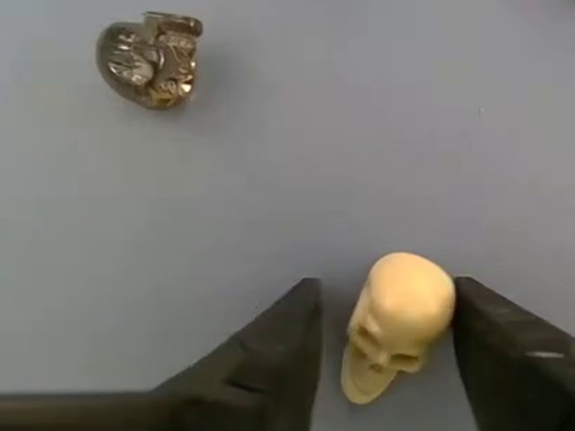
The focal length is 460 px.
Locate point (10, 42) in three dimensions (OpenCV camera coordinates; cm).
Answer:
(-6.8, -4.3, 12.3)

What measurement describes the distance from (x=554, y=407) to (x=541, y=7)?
9.5cm

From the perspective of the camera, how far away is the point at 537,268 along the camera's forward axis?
10.2 cm

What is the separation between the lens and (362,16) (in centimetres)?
11.2

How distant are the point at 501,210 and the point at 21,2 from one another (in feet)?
0.422

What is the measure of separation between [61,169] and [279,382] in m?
0.085

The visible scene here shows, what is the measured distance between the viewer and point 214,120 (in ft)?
0.376

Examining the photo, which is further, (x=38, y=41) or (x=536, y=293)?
(x=38, y=41)

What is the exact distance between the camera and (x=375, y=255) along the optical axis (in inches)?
4.22

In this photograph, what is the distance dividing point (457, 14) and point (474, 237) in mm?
55

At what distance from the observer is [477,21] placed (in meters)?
0.108

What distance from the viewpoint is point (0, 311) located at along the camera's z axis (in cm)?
11.8

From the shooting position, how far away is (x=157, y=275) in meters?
0.114

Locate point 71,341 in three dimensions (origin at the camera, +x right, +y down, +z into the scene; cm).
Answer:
(-5.1, 3.0, 11.5)

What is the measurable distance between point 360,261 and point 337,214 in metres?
0.012

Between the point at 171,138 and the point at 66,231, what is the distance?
1.32 inches

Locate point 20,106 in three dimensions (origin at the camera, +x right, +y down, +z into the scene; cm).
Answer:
(-6.5, -2.7, 12.1)

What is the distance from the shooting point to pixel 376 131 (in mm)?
109

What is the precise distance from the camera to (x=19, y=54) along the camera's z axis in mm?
123
